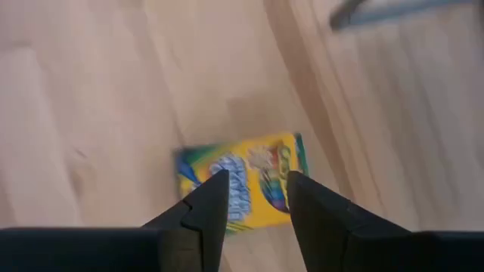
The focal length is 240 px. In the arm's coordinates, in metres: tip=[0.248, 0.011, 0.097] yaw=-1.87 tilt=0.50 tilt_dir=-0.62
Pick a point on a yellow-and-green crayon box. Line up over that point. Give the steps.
Yellow-and-green crayon box: pixel (259, 159)
Where the gripper would land: (235, 173)
Offset right in the picture: about 0.019 m
Offset up in the picture: about 0.012 m
Picture right, in the arm's axes = (cos(yaw), sin(yaw)) = (cos(-1.87), sin(-1.87)) = (-0.295, -0.956)
Picture up, in the arm's axes = (-sin(yaw), cos(yaw)) = (0.956, -0.295)
Move = offset right * picture right + offset up * picture up = 0.019 * (-0.295, -0.956) + 0.012 * (0.956, -0.295) = (0.006, -0.022) m
Target = tip + move = (0.248, 0.011) + (0.006, -0.022) = (0.254, -0.011) m
Length of the move = sqrt(0.006^2 + (-0.022)^2) = 0.023 m
Lined up already (within 0.02 m)? 0.023 >= 0.02, so no
